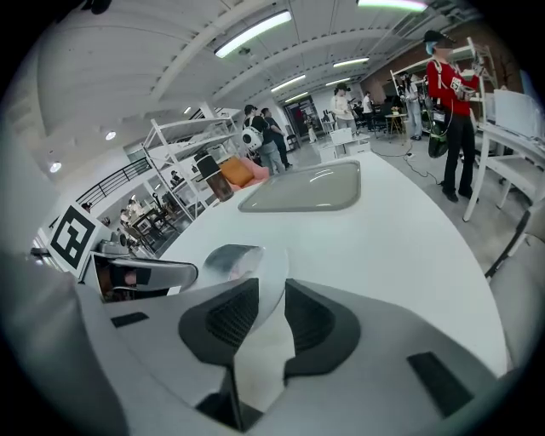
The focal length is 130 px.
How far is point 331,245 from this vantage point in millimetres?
174

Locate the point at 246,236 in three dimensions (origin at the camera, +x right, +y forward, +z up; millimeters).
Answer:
(-58, 288, -47)

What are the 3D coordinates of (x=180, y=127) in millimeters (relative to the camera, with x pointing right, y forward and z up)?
(-1464, 1574, 1428)

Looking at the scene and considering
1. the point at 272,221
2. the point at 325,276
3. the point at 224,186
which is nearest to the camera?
the point at 325,276

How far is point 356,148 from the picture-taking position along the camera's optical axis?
1950 millimetres

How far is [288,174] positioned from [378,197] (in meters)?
0.357

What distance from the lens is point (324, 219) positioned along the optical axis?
223 mm

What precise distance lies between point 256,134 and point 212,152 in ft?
3.058

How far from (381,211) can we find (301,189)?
20.6cm

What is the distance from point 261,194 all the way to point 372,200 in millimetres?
336

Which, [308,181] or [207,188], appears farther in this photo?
[207,188]

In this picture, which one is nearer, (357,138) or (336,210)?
(336,210)

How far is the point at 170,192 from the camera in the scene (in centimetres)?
179.9

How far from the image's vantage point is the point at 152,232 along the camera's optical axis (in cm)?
272.5

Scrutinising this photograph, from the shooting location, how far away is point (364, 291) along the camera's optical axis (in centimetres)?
10.8

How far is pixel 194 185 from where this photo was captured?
5.734 ft

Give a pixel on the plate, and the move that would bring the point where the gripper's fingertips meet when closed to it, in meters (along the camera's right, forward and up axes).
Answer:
[273, 286], offset (0.010, 0.056, -0.043)

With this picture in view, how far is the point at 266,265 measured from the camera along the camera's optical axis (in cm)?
19.8
